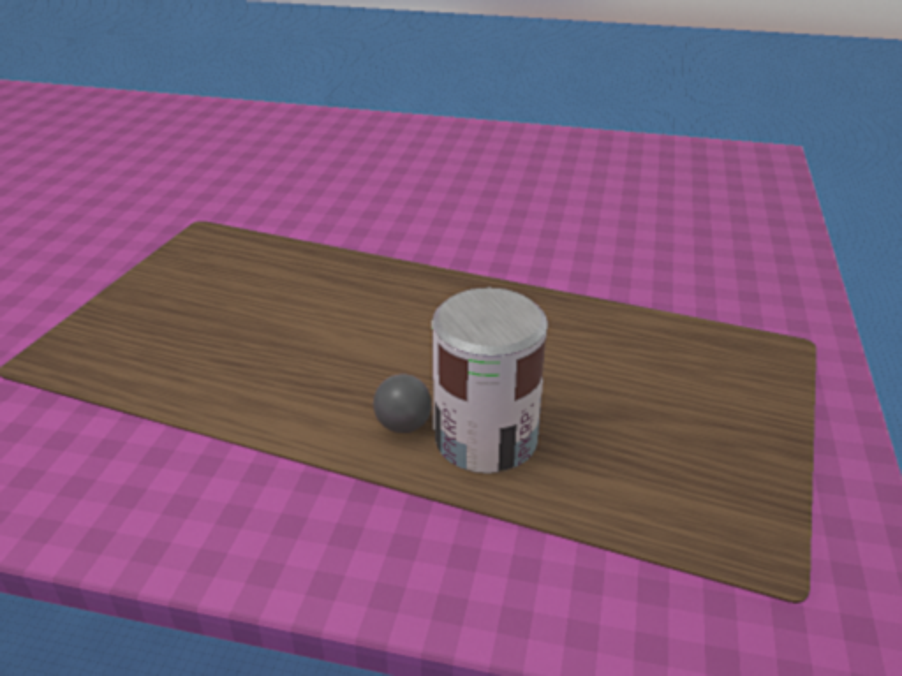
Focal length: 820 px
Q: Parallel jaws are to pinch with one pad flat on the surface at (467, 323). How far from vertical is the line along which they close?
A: 0 degrees
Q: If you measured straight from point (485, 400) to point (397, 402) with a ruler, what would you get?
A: 7.8 cm
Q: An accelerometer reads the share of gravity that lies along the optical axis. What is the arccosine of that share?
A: 54 degrees
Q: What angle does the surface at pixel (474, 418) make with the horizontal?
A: 90 degrees
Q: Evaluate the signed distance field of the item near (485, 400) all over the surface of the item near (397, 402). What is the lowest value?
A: 0.4 cm
